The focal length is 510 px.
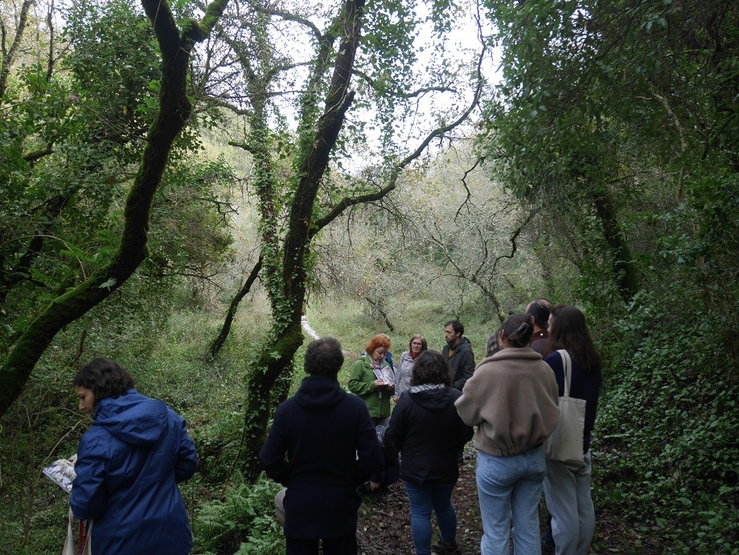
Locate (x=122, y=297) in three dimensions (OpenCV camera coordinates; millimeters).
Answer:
(-4374, 349, 9047)

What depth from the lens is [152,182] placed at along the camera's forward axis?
493cm

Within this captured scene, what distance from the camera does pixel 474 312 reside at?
19.1m

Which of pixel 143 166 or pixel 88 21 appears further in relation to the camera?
pixel 88 21

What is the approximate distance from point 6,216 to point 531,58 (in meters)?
5.99

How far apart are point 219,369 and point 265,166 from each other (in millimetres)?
5901

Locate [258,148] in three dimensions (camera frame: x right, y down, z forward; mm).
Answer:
(-1900, -2210, 8742)

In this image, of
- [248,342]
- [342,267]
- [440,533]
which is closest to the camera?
[440,533]

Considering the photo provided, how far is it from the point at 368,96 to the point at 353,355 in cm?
1051

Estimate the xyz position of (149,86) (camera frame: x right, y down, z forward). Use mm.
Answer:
(-2449, -2130, 5695)

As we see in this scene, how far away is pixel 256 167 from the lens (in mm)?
8820

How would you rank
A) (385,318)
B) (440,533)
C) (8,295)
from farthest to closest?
(385,318), (8,295), (440,533)

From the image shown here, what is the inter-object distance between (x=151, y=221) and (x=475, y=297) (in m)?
11.2

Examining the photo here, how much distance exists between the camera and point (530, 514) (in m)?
3.30

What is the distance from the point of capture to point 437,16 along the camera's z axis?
7.72 metres

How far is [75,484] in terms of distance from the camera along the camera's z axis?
8.21 feet

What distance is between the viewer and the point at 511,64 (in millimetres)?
4652

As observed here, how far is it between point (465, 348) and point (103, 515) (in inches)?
164

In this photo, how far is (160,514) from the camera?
2656 mm

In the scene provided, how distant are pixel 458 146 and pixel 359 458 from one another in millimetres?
12995

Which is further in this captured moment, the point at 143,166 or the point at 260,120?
the point at 260,120

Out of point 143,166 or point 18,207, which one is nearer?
point 143,166

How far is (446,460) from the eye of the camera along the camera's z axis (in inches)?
143
